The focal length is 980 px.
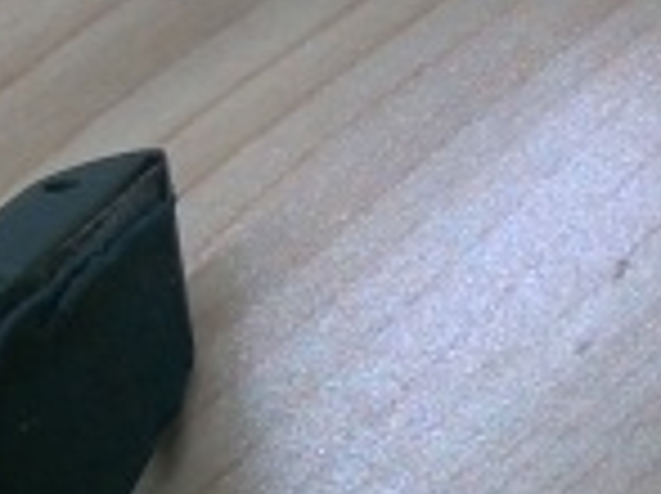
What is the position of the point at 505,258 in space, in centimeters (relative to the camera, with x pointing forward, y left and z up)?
(10.4, -1.9, -0.1)

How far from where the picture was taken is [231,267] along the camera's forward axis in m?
0.109

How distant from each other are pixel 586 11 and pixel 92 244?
66 mm

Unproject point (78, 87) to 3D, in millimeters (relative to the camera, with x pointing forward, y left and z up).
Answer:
(122, 28, 19)

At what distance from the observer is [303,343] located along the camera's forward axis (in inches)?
4.11

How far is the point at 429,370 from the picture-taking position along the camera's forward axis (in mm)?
101

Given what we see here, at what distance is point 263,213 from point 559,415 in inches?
1.55

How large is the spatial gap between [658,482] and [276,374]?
40 millimetres

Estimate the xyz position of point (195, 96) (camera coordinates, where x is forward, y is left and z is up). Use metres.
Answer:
(0.118, 0.015, 0.018)

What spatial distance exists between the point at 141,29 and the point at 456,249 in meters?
0.048

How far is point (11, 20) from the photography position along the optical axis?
127 mm

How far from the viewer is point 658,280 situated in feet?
0.327

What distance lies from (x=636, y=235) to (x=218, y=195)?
0.046 meters

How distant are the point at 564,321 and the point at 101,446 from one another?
46 millimetres

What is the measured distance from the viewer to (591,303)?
100mm

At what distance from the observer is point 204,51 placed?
0.121 meters

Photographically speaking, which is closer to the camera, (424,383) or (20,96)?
(424,383)

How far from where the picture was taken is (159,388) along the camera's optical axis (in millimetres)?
94

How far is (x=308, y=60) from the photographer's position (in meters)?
0.118
